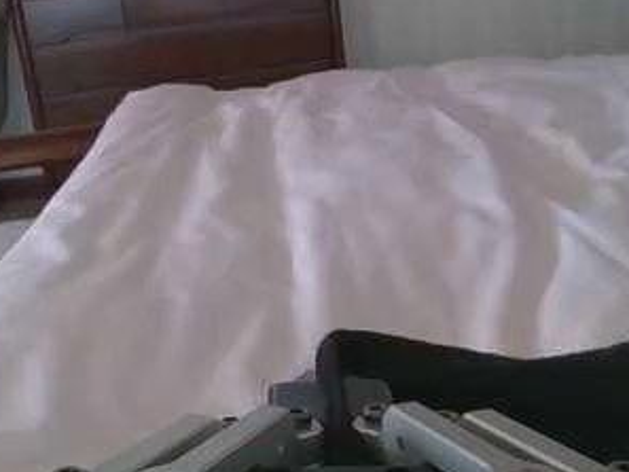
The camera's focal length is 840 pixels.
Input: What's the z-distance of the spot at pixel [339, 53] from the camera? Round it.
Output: 301 cm
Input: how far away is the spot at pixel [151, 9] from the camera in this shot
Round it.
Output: 290 cm
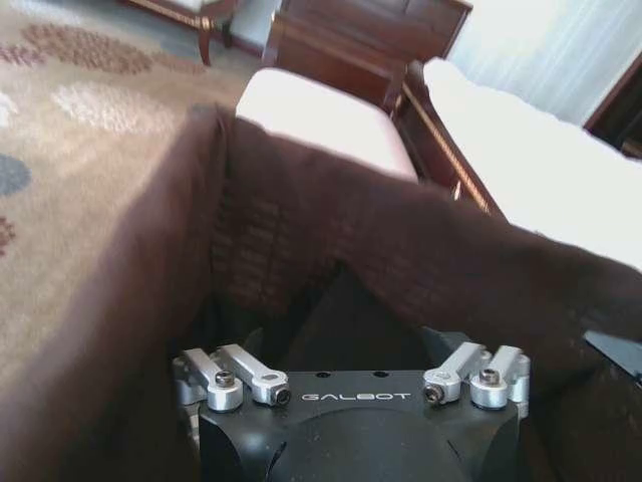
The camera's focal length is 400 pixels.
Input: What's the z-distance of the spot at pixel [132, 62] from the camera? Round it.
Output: 205 cm
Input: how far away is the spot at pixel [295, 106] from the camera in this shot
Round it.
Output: 103 cm
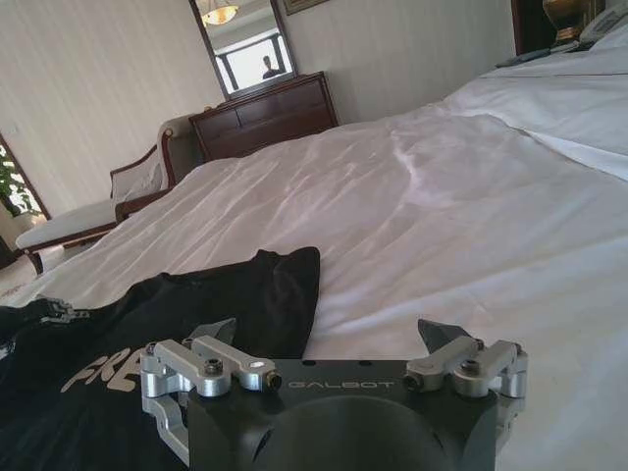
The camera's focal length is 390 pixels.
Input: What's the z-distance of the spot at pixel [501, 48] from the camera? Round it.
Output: 317 cm
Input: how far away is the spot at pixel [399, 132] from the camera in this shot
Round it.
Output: 120 cm
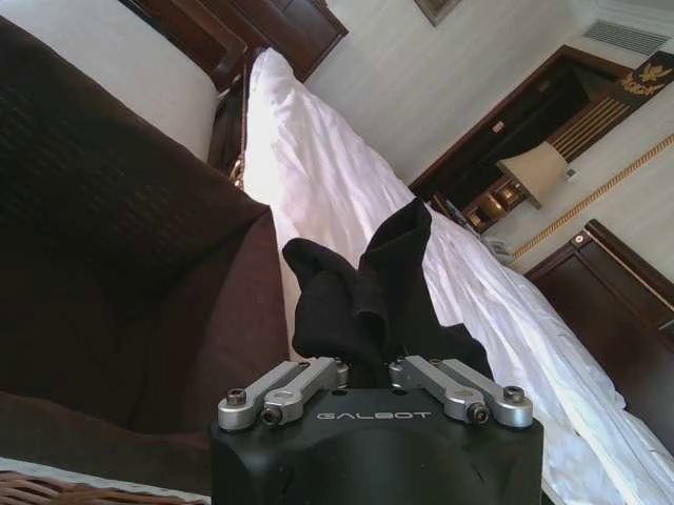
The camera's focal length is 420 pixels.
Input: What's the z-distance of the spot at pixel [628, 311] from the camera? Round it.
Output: 218 cm
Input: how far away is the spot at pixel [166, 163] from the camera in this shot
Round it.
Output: 43 cm
